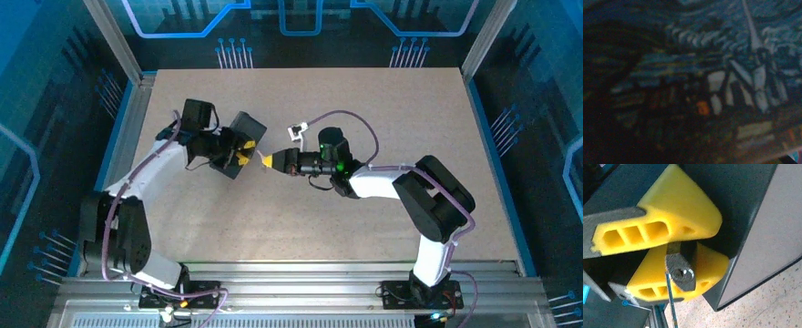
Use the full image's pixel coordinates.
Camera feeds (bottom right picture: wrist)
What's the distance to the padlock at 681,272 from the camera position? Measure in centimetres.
11.5cm.
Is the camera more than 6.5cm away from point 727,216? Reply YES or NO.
YES.
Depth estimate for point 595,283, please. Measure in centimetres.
13.6cm.
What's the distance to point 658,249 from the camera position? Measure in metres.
0.137m.
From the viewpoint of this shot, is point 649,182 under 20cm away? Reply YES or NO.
YES.
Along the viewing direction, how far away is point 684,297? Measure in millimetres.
140mm.
